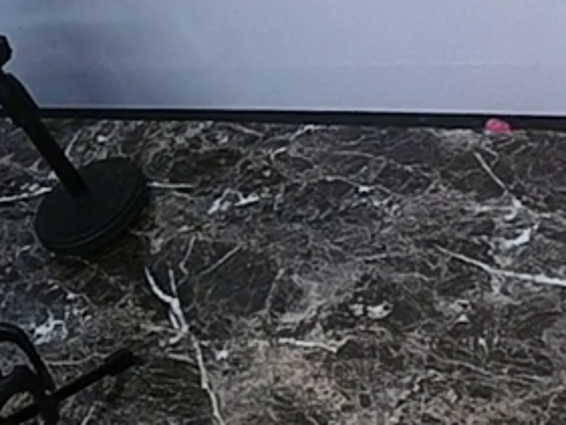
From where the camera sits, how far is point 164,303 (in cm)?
51.4

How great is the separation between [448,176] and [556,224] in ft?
0.309

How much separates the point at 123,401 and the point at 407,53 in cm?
34.0

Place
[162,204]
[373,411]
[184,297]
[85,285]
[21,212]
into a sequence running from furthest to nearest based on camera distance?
[21,212] > [162,204] > [85,285] > [184,297] > [373,411]

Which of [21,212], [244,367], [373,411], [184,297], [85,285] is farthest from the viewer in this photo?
[21,212]

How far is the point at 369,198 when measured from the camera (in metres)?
0.519

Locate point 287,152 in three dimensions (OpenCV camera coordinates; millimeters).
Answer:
(3, -51, 583)

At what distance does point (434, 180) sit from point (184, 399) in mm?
238

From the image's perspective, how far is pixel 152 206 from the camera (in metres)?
0.588

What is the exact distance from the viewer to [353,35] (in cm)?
54.2

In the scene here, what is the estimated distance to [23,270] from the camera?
58.6 centimetres

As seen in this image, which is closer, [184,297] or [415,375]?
[415,375]

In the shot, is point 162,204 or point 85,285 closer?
point 85,285

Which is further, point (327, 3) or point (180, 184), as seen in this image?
point (180, 184)

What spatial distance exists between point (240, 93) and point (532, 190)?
0.294m

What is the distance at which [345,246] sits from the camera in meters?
0.497

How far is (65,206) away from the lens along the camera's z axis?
0.600 metres

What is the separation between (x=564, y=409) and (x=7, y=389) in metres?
0.297

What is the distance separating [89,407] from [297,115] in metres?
0.304

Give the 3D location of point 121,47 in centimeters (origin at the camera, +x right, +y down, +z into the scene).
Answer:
(-15.7, -16.2, 65.1)

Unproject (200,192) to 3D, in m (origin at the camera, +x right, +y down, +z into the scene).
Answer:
(-0.070, -0.017, 0.582)

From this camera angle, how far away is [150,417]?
0.449 m

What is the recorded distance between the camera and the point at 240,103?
0.657 meters
